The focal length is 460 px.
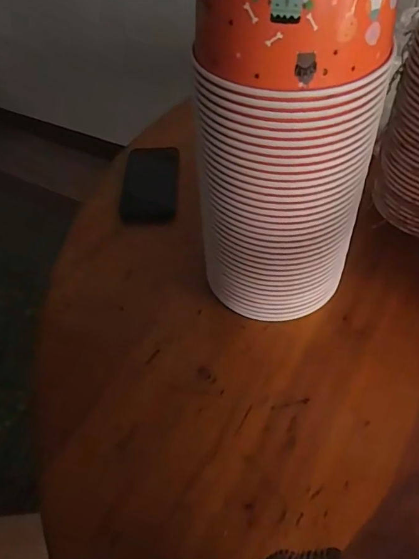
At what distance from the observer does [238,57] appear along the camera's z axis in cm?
30.8

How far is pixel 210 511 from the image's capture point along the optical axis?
39.7cm

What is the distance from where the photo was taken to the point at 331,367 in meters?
0.476

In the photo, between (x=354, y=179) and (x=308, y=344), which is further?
(x=308, y=344)

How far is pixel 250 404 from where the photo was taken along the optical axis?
453mm

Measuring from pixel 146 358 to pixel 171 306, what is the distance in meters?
0.070

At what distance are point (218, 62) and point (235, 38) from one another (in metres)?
0.025

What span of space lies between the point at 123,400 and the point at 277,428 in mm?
152

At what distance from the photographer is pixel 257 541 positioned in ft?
1.253

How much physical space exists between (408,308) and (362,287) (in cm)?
5.5

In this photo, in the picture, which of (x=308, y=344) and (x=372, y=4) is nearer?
(x=372, y=4)

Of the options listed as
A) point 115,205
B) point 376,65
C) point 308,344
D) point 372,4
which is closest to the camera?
point 372,4

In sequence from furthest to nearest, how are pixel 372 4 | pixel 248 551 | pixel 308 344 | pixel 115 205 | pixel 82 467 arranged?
pixel 115 205 → pixel 308 344 → pixel 82 467 → pixel 248 551 → pixel 372 4

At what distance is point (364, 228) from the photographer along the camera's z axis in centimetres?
60.1

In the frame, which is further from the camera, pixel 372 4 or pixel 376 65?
pixel 376 65

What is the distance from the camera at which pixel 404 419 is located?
0.440 metres

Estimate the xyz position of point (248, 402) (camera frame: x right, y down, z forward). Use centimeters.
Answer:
(3.8, 12.0, 45.4)

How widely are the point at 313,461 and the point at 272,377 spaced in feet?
0.284

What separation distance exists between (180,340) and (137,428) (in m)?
0.103

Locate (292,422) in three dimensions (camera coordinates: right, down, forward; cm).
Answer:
(7.9, 13.5, 43.9)

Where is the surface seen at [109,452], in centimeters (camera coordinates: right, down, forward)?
(-9.1, 15.7, 42.6)

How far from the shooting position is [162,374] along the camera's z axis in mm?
480

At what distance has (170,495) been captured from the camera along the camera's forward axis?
1.328 feet
